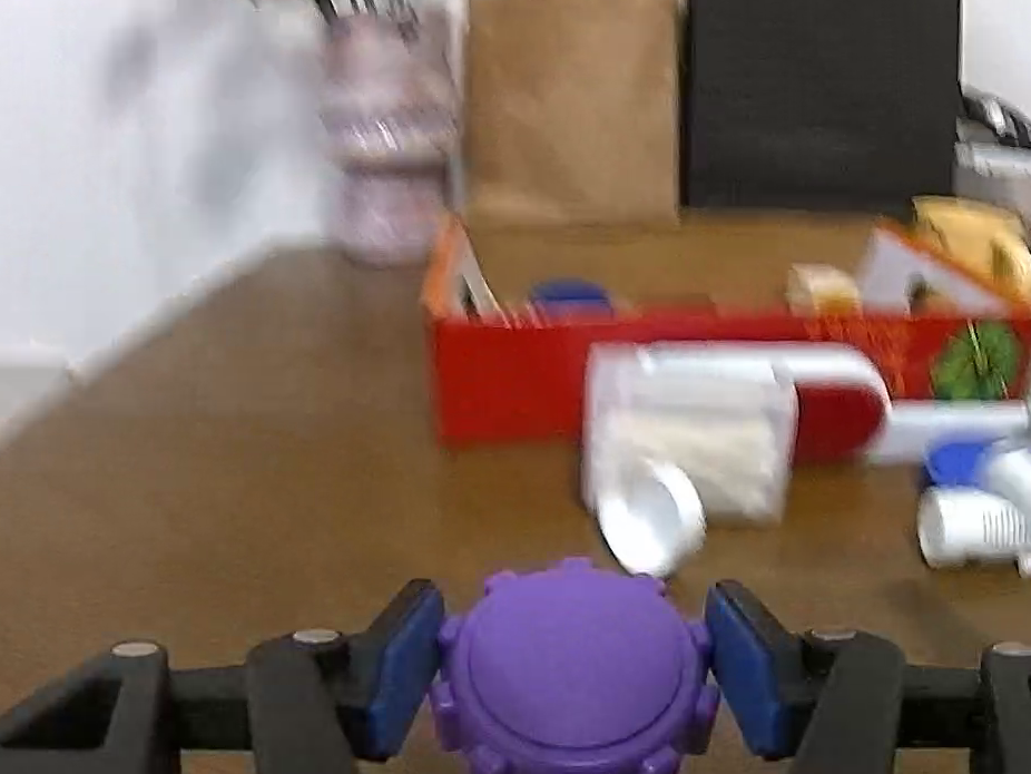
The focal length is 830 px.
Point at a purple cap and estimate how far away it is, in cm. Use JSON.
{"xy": [572, 694], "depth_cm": 12.4}
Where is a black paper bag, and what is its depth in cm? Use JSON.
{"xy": [820, 80], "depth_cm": 68.4}
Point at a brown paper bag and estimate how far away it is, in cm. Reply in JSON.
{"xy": [572, 80], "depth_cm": 74.2}
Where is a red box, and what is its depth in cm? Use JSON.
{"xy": [708, 276], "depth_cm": 62.2}
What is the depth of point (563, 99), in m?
0.75
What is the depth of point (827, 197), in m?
0.72
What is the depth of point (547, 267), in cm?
60.9
